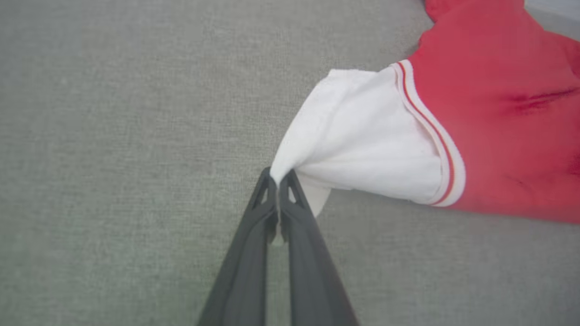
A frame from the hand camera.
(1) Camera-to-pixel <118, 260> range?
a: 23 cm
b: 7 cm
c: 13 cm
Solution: c
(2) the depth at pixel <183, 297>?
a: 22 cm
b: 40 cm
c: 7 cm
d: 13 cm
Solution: d
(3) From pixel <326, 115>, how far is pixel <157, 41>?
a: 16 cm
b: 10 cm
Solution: a
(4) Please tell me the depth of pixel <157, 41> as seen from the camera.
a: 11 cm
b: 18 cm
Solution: b
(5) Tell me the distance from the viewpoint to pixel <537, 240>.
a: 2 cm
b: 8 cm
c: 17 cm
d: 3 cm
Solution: c
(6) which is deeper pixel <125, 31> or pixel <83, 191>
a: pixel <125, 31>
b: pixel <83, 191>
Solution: a
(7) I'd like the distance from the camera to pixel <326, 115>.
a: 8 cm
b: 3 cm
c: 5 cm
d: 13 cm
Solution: d
